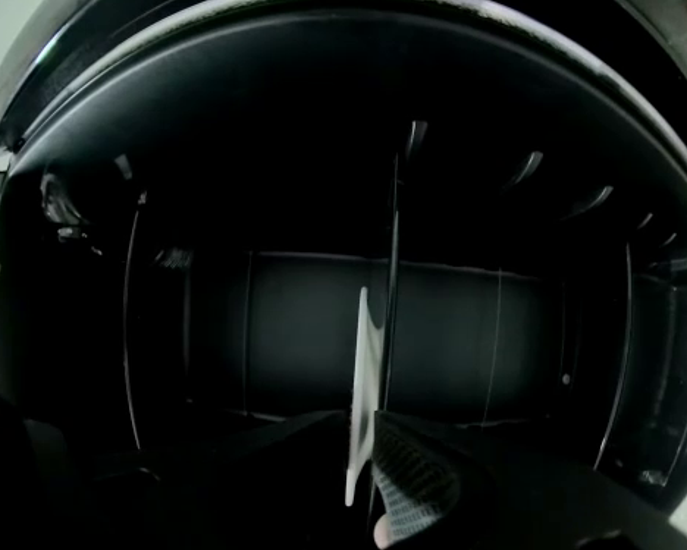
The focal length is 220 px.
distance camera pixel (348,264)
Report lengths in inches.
Roughly 14.0 inches
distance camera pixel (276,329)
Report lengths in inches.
Roughly 13.8 inches
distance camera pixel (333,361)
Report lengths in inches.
Roughly 13.3 inches
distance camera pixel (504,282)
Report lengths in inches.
Roughly 13.1 inches
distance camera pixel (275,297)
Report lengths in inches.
Roughly 14.0 inches
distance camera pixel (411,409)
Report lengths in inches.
Roughly 12.3 inches
